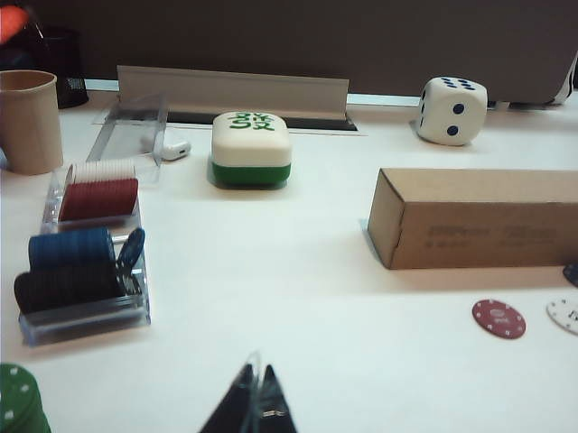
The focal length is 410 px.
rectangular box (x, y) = (x=475, y=217)
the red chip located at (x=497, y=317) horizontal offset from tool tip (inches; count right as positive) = +6.3
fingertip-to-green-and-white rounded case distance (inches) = 13.6
